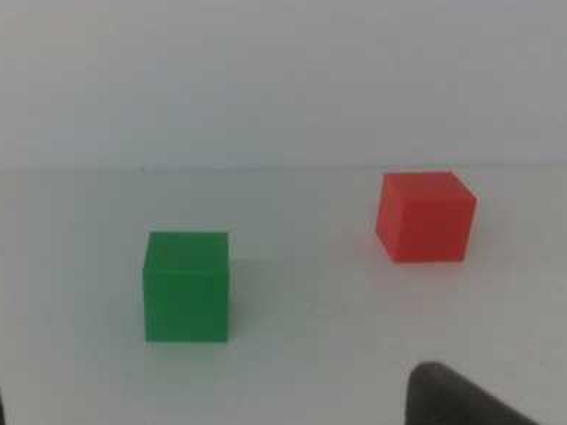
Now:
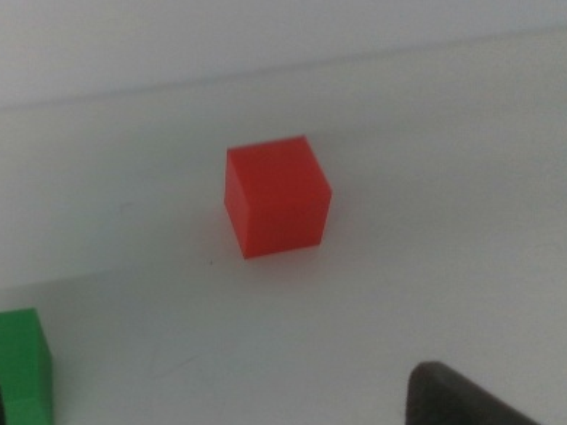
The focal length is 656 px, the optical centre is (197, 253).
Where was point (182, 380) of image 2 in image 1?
[337, 325]
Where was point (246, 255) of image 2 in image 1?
[395, 259]
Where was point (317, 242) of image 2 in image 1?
[460, 258]
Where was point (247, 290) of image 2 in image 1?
[396, 281]
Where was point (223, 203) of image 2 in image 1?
[374, 232]
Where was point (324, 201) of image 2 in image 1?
[469, 206]
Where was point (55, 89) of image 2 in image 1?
[241, 156]
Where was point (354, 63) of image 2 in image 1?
[491, 165]
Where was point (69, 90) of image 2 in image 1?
[251, 159]
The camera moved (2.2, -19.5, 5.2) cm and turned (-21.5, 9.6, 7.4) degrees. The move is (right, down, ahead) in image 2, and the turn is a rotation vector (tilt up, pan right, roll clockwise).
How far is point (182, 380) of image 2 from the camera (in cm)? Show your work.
Match in image 1: (337, 325)
Lens distortion: small
With the camera's turn undone = (337, 325) rotated by (21.5, -9.6, -7.4) degrees = (219, 64)
Disparity in y = 64 − 380 = -316 px
Pixels from centre = 64 − 253 = -189 px
Depth = (focal length × move down − pixels from centre × move ahead) / disparity = (656 × (-19.5) − (-189) × 5.2) / (-316) = (-12792 − (-982.8)) / (-316) = -11809.2 / (-316) = 37.4 cm
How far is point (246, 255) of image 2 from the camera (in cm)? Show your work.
Match in image 1: (395, 259)
Lens distortion: small
With the camera's turn undone = (395, 259) rotated by (21.5, -9.6, -7.4) degrees = (272, -14)
Disparity in y = -14 − 255 = -269 px
Pixels from centre = -14 − 253 = -267 px
Depth = (focal length × move down − pixels from centre × move ahead) / disparity = (656 × (-19.5) − (-267) × 5.2) / (-269) = (-12792 − (-1388.4)) / (-269) = -11403.6 / (-269) = 42.4 cm
